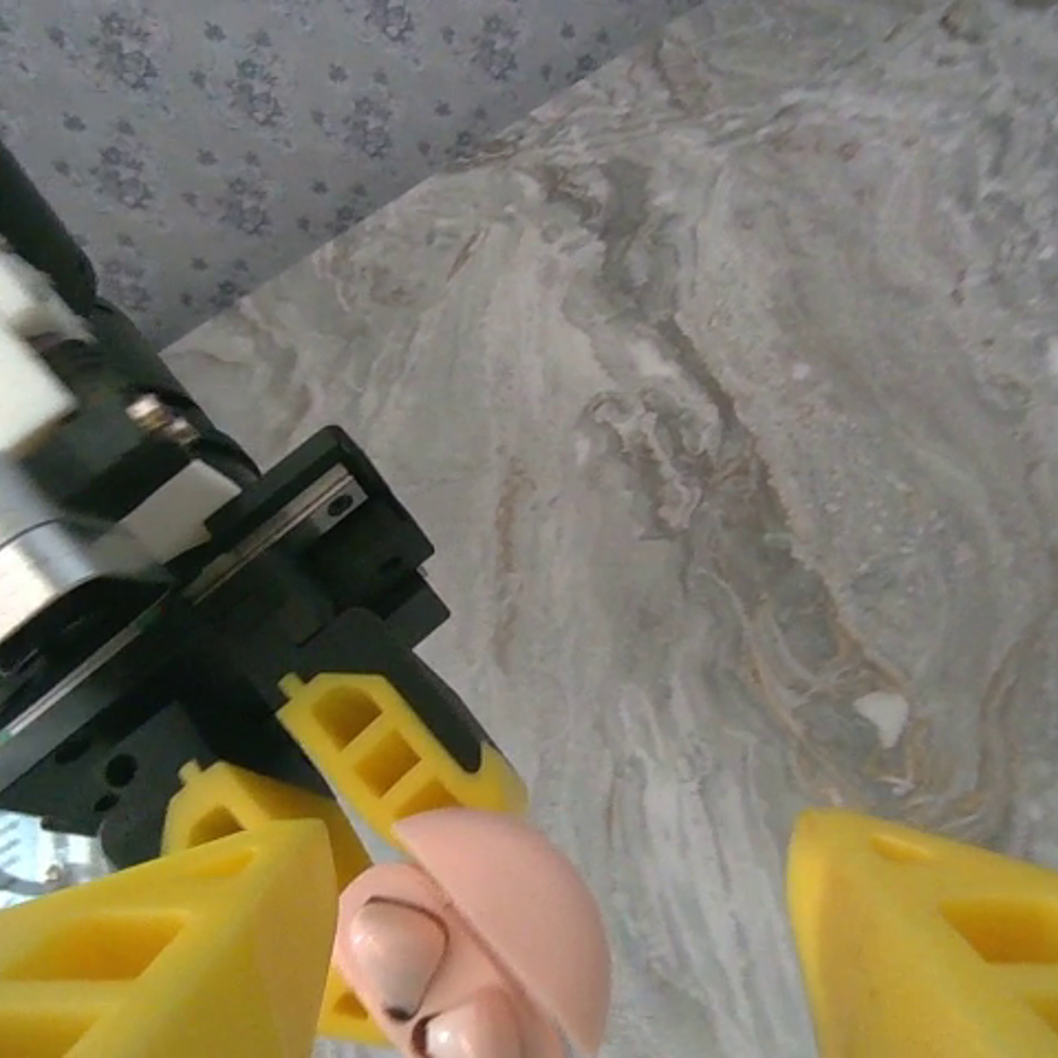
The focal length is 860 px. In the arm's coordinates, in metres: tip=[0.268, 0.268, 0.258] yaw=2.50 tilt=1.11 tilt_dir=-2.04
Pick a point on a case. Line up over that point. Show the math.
Case: at (508, 929)
Where the gripper would land: (810, 1053)
Offset right in the image ~ -0.021 m
Offset up in the image ~ 0.001 m
Image right, in the arm's axes = (cos(yaw), sin(yaw)) = (cos(2.50), sin(2.50)) = (-0.801, 0.598)
Image up, in the arm's axes = (-sin(yaw), cos(yaw)) = (-0.598, -0.801)
Move = offset right * image right + offset up * image up = -0.021 * (-0.801, 0.598) + 0.001 * (-0.598, -0.801) = (0.016, -0.013) m
New position = tip + move = (0.268, 0.268) + (0.016, -0.013) = (0.284, 0.255) m
Distance to move = sqrt(0.016**2 + (-0.013)**2) = 0.021 m
Lined up to begin with (within 0.02 m)? 0.021 >= 0.02, so no
